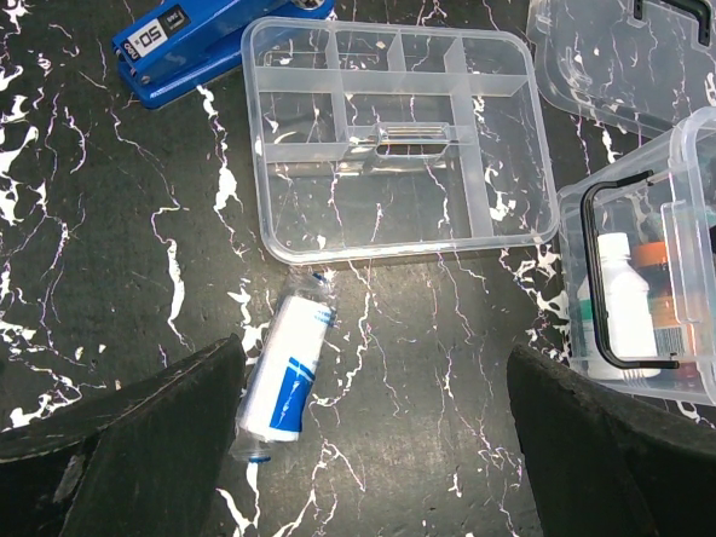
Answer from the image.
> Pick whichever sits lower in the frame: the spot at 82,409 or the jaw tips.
the spot at 82,409
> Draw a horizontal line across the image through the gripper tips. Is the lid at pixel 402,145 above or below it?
above
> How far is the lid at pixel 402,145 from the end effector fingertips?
21.8 centimetres
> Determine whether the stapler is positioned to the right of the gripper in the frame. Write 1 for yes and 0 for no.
0
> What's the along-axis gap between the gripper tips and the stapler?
19.6 centimetres
